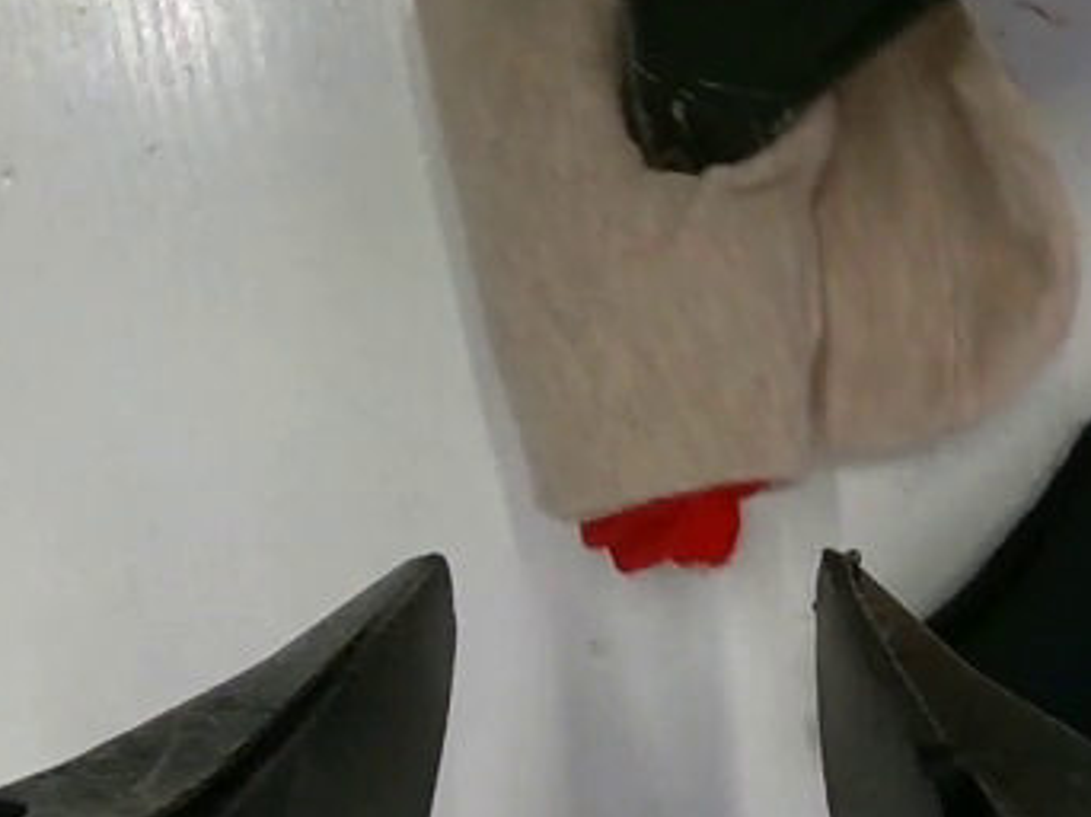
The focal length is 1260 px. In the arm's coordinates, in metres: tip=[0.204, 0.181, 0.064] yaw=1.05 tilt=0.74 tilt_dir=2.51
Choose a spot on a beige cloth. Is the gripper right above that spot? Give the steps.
Beige cloth: pixel (843, 295)
Spot straight below the gripper: (618, 542)
Gap right in the image ≈ 0.035 m
Gap up in the image ≈ 0.034 m
Image right, in the arm's axes = (cos(yaw), sin(yaw)) = (cos(1.05), sin(1.05)) = (0.498, 0.867)
Image up, in the arm's axes = (-sin(yaw), cos(yaw)) = (-0.867, 0.498)
Move = gap right × image right + gap up × image up = 0.035 × (0.498, 0.867) + 0.034 × (-0.867, 0.498) = (-0.012, 0.047) m
New position = tip + move = (0.204, 0.181) + (-0.012, 0.047) = (0.192, 0.228) m
Length of the move = √((-0.012)² + 0.047²) = 0.049 m
Lined up (within 0.02 m)? 0.049 ≥ 0.02, so no
